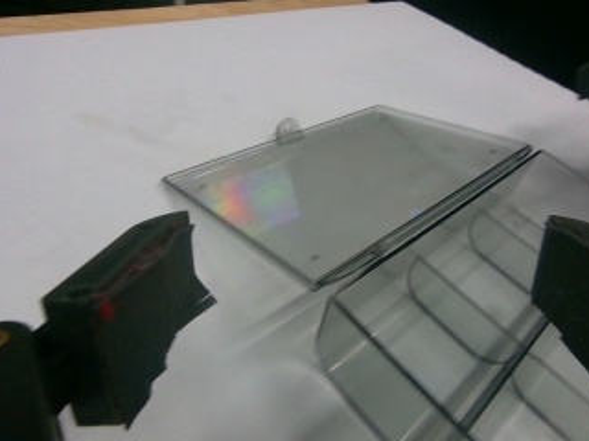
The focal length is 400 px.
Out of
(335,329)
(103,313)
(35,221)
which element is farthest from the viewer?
(35,221)

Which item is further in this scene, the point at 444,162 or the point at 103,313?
the point at 444,162

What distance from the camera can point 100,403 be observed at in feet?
0.219

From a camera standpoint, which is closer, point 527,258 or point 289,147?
point 527,258

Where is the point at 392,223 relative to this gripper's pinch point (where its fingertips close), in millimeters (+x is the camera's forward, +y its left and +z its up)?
(120, -39, 6)

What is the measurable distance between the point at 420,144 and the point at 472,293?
0.134m

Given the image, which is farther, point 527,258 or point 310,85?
point 310,85

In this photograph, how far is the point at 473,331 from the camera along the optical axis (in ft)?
0.608

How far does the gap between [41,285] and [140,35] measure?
9.99 inches

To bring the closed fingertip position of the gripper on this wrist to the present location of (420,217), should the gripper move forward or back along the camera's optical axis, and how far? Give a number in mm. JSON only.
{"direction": "forward", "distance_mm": 59}

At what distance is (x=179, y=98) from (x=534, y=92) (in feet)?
1.171

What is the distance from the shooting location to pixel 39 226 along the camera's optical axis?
0.198m

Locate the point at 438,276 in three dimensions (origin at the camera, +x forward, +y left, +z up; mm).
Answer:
(206, -77, -30)

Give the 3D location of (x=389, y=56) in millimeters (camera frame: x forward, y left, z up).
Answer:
(404, -98, 170)

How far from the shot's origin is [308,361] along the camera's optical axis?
16.8cm

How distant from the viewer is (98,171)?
0.229 meters

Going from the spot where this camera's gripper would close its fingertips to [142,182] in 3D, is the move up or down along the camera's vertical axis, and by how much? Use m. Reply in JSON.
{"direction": "up", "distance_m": 0.028}

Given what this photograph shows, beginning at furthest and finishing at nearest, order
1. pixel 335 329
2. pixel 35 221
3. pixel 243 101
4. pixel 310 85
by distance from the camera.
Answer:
pixel 310 85
pixel 243 101
pixel 35 221
pixel 335 329

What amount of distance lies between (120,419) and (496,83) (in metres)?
0.446

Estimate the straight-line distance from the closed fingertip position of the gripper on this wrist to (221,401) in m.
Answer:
0.087

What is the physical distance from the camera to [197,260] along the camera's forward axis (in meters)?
0.196

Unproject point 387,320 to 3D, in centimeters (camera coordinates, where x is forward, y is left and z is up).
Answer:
(18.4, -4.4, -4.7)

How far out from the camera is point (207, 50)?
0.349 m

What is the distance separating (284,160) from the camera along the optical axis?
259mm

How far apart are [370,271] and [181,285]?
0.078 meters

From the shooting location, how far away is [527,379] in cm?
17.1

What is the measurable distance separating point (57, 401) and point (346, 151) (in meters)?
0.236
